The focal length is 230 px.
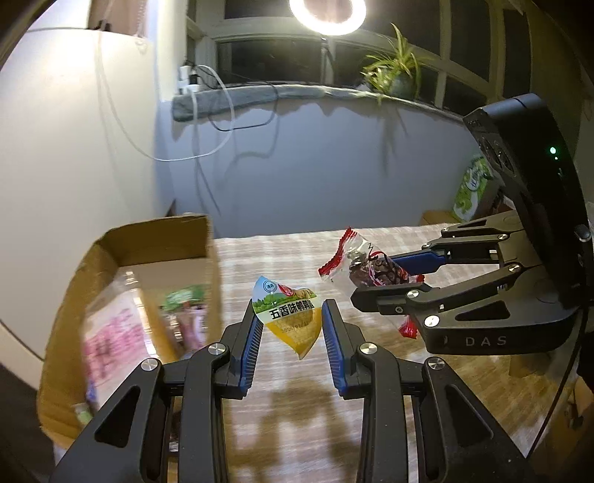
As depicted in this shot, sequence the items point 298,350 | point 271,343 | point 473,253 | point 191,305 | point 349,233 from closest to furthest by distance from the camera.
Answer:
point 298,350 → point 473,253 → point 349,233 → point 271,343 → point 191,305

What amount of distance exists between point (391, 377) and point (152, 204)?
24.19 inches

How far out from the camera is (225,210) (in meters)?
0.736

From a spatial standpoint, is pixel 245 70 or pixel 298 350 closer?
pixel 298 350

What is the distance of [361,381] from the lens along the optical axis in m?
0.066

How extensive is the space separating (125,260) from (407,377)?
33.4cm

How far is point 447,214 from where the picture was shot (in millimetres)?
864

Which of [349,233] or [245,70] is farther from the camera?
[245,70]

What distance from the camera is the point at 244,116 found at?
549 millimetres

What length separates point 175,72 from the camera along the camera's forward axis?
1.694 ft

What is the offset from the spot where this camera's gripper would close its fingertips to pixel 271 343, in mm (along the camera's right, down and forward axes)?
(-20, 55, 69)

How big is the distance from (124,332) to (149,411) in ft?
0.354

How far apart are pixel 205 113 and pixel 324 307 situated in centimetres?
61.8

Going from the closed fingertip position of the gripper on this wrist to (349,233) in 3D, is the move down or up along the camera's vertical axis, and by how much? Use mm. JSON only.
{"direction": "up", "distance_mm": 45}

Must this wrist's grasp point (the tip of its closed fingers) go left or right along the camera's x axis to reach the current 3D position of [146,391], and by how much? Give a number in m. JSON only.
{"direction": "left", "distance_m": 0.045}

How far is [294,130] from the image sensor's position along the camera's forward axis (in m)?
0.600

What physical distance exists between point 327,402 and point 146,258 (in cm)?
27.3

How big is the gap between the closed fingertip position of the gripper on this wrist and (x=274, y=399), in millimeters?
97

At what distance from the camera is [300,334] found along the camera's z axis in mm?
103

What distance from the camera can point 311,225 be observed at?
2.710 ft

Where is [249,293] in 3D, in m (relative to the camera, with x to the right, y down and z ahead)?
(-0.047, 0.051, 0.244)

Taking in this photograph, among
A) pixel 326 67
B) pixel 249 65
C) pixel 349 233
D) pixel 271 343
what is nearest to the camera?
pixel 349 233

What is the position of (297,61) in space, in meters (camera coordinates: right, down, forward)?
(0.018, -0.733, 0.686)

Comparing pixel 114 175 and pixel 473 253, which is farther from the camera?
pixel 114 175

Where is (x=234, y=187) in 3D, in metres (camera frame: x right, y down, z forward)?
(-0.185, -0.186, 0.689)

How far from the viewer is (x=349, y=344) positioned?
0.083 meters

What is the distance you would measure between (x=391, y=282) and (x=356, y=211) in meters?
0.705
